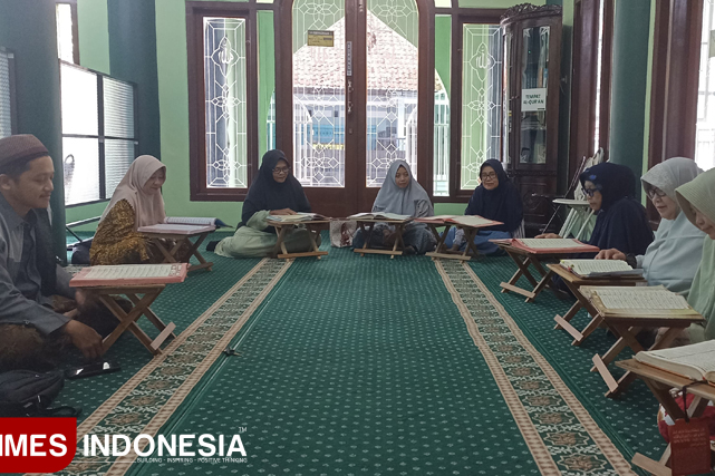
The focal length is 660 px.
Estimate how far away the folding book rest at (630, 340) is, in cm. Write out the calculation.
Opposite edges: (605, 396), (699, 314)
Real span ~ 42.8 cm
Apparent span = sqrt((699 - 605)**2 + (396 - 314)**2) = 125 px
Depth = focal length * real span / apparent span = 660 * 42.8 / 125 = 226.0 cm
